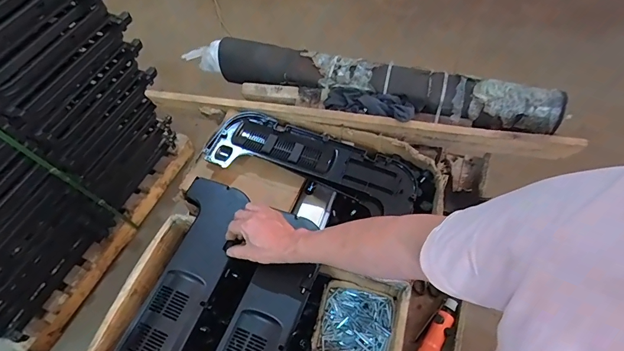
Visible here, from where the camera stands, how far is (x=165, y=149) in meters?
1.867

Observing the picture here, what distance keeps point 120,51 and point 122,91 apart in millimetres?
249

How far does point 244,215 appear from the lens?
71.2cm

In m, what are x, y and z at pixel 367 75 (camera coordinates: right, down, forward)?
(0.148, -0.266, 0.996)

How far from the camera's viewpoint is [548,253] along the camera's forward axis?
255 mm

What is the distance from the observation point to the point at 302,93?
1.049m

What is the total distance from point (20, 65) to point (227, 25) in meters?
1.789

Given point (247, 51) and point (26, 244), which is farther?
point (26, 244)

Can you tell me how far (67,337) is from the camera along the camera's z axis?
1617mm

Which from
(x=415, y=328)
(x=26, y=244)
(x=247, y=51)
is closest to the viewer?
(x=415, y=328)

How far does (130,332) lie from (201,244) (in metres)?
0.200

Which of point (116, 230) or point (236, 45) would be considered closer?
point (236, 45)

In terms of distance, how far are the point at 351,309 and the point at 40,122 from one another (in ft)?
3.742

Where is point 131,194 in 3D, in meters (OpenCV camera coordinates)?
(-0.845, 0.087, 1.757)

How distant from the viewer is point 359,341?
75.7 cm

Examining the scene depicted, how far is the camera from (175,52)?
204.3cm

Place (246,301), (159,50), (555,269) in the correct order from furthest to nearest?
1. (159,50)
2. (246,301)
3. (555,269)

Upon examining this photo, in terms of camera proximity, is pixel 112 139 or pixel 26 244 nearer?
pixel 26 244

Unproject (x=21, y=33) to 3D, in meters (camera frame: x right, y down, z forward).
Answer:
(-0.845, -0.413, 1.091)

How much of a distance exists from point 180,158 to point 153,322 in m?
1.352

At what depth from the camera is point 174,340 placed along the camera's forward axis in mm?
655

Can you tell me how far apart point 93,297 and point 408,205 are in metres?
1.518

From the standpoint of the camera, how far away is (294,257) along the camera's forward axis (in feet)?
2.107
